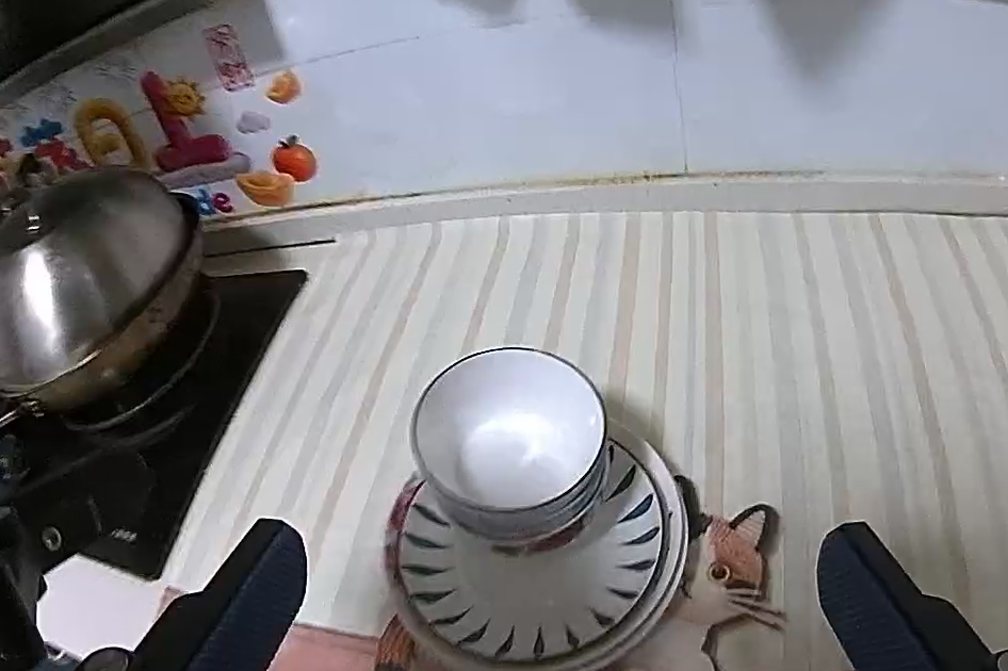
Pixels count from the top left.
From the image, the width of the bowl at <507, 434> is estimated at 11.3 centimetres.
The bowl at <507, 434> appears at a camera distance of 41.1 centimetres.
